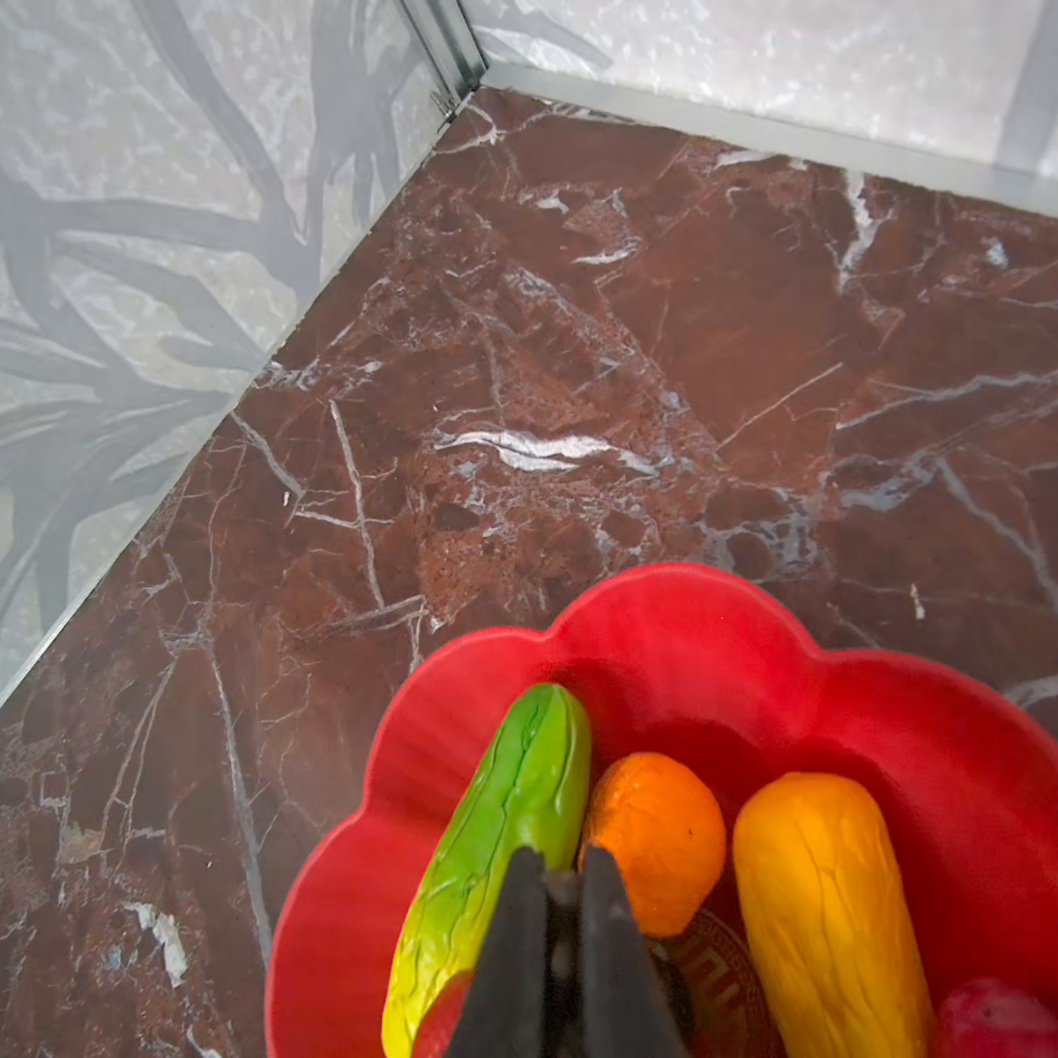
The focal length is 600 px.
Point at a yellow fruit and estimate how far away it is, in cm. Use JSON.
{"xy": [831, 938], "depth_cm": 15.7}
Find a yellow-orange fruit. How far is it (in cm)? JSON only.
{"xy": [655, 817], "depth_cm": 18.0}
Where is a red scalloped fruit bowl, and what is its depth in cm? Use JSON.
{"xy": [696, 670], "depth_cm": 20.0}
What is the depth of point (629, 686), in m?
0.21
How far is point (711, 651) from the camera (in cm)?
19.6
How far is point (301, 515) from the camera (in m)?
0.35
